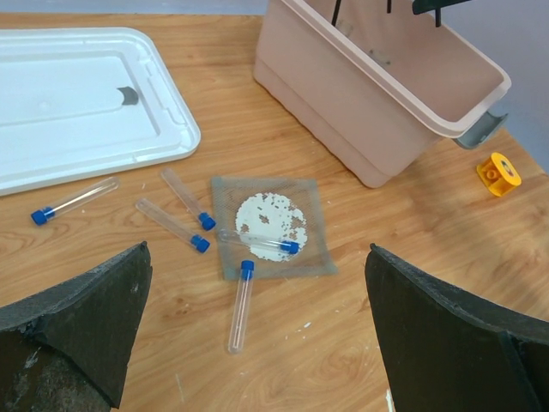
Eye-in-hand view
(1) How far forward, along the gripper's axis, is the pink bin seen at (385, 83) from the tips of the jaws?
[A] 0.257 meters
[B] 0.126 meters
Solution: A
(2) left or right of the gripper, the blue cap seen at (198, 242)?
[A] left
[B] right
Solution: A
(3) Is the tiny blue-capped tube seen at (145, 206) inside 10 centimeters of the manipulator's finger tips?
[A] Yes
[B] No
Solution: B
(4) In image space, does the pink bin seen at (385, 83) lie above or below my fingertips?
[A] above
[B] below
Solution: A
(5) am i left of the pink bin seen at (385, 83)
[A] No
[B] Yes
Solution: B
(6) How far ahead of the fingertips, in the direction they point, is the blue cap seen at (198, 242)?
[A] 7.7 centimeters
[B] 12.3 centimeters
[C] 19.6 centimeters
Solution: B
